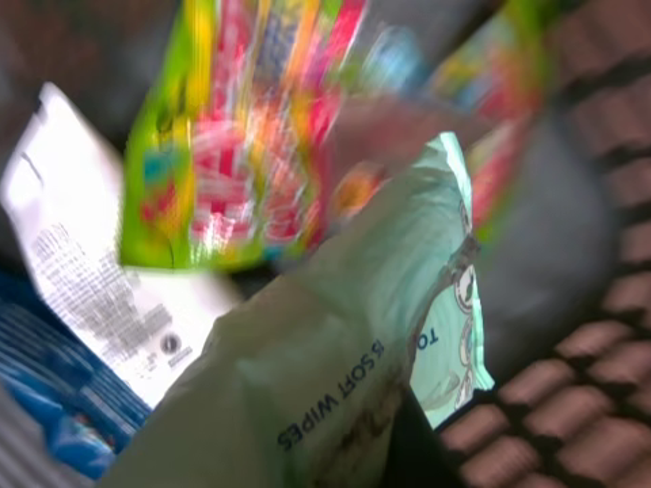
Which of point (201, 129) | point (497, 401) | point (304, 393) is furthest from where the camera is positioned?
point (497, 401)

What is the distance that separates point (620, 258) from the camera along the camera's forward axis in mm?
213

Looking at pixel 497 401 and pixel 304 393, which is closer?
pixel 304 393

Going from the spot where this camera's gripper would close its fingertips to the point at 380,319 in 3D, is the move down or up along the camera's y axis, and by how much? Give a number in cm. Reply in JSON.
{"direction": "up", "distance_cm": 2.0}

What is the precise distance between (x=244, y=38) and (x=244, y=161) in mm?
46

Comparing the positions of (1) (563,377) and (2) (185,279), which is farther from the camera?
(1) (563,377)

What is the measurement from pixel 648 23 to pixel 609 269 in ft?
0.374

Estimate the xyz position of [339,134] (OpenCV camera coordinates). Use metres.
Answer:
(0.005, -0.041, 0.165)

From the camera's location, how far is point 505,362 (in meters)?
0.222

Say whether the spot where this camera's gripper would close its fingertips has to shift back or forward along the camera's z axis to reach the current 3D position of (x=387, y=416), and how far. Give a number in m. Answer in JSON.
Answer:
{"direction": "back", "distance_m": 0.023}

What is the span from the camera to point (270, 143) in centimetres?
16.2

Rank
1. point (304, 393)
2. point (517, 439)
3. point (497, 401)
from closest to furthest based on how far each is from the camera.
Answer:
1. point (304, 393)
2. point (517, 439)
3. point (497, 401)

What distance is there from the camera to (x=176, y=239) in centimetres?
17.0

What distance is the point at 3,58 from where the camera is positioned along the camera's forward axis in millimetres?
169

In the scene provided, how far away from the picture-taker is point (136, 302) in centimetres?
17.4

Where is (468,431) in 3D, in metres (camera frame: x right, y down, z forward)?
(0.067, 0.088, 0.206)

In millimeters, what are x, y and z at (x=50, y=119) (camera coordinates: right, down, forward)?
(-105, -47, 166)

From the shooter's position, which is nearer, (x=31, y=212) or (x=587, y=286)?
(x=31, y=212)

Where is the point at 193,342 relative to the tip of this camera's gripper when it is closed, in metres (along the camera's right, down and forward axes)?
(-0.051, 0.006, 0.082)

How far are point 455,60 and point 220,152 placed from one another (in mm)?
100

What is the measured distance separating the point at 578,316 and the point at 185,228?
190 millimetres

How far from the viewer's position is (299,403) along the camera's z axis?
0.066 m

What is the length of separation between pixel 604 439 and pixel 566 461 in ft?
0.053

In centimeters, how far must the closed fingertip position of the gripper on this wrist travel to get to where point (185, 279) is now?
9.9

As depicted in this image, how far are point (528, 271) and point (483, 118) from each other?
3.64 inches

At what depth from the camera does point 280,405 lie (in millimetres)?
65

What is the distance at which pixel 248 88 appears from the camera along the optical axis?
161 mm
